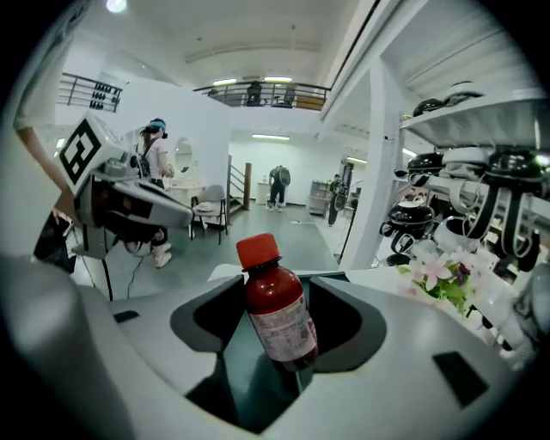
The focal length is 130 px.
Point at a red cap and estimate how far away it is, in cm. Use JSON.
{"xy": [258, 250], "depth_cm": 8.6}
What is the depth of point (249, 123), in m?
3.267
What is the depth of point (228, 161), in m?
2.093
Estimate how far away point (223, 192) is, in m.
2.041
